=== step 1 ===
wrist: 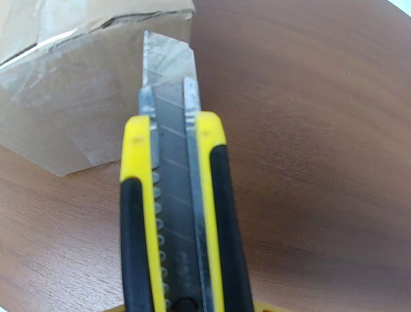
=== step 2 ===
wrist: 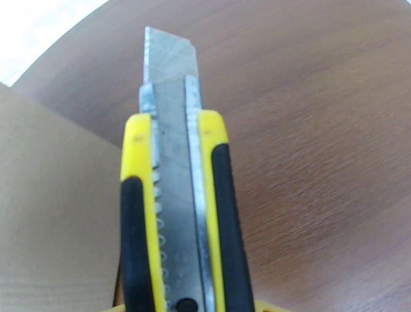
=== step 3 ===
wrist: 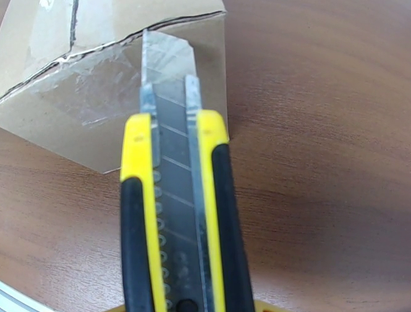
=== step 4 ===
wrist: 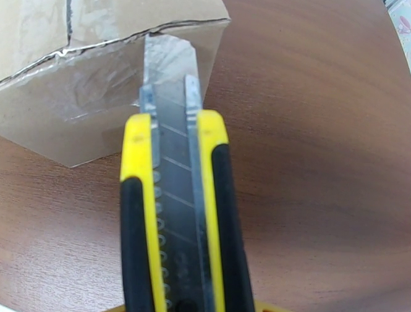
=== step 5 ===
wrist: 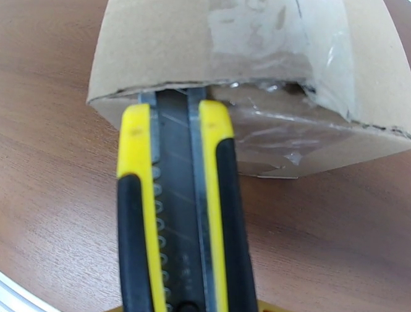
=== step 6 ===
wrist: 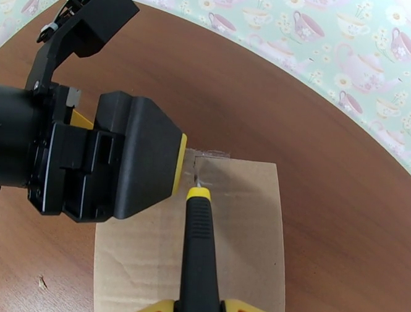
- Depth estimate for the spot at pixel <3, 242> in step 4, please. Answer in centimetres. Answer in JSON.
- {"answer_cm": 19.4}
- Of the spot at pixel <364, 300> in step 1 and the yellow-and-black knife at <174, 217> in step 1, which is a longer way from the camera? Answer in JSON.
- {"answer": "spot at pixel <364, 300> in step 1"}
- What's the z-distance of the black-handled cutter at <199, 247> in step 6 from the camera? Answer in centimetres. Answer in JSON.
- {"answer_cm": 9.3}
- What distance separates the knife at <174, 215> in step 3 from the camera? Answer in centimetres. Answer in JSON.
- {"answer_cm": 6.8}
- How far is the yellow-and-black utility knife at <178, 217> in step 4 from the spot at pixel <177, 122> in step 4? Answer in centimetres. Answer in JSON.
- {"answer_cm": 2.7}
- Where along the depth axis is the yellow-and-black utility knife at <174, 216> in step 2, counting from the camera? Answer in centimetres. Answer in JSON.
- {"answer_cm": 6.7}
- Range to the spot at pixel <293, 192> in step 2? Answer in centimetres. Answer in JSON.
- {"answer_cm": 17.9}
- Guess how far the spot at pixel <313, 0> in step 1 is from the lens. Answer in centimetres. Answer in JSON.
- {"answer_cm": 32.2}
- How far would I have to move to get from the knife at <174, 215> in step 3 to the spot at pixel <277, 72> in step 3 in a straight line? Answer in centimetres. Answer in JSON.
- {"answer_cm": 24.4}
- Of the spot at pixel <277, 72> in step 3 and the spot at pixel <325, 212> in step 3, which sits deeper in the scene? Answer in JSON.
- {"answer": "spot at pixel <277, 72> in step 3"}
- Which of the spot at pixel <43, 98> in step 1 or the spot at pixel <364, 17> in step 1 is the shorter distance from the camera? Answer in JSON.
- {"answer": "spot at pixel <43, 98> in step 1"}
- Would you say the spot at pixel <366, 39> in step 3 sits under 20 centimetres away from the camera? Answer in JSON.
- {"answer": false}
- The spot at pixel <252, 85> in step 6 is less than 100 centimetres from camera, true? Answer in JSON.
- {"answer": true}
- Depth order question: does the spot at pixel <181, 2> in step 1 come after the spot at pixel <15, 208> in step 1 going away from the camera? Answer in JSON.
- {"answer": false}
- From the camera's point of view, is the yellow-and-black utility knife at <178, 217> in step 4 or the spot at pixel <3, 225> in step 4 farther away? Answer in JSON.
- {"answer": "spot at pixel <3, 225> in step 4"}
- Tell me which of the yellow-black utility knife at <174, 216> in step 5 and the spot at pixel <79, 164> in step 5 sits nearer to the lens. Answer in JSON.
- {"answer": "yellow-black utility knife at <174, 216> in step 5"}
